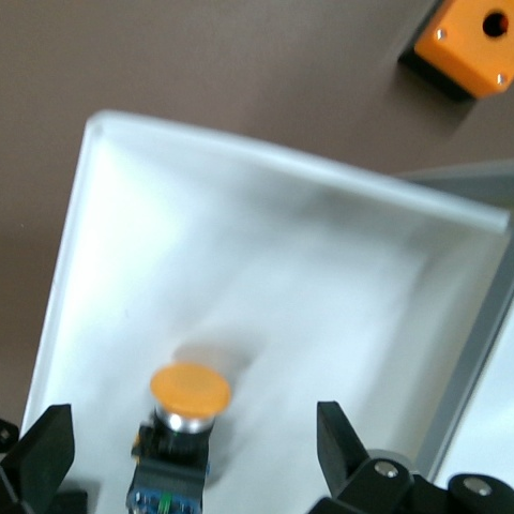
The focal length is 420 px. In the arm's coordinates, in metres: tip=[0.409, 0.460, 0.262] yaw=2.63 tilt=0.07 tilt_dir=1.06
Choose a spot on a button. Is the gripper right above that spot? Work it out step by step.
Button: pixel (185, 402)
Going straight down, the gripper lands at: (200, 346)
Error right in the picture ≈ -0.007 m
Error up in the picture ≈ -0.019 m
Picture right, in the arm's axes = (cos(yaw), sin(yaw)) = (cos(2.63), sin(2.63)) = (-0.872, 0.490)
Picture up, in the arm's axes = (-sin(yaw), cos(yaw)) = (-0.490, -0.872)
Move = error right · picture right + error up · picture up = -0.007 · (-0.872, 0.490) + (-0.019) · (-0.490, -0.872) = (0.015, 0.013) m
New position = tip + move = (0.409, 0.460) + (0.015, 0.013) = (0.424, 0.473) m
Distance to move = √(0.015² + 0.013²) = 0.01985 m
Lined up (within 0.02 m)? 0.01985 < 0.02, so yes
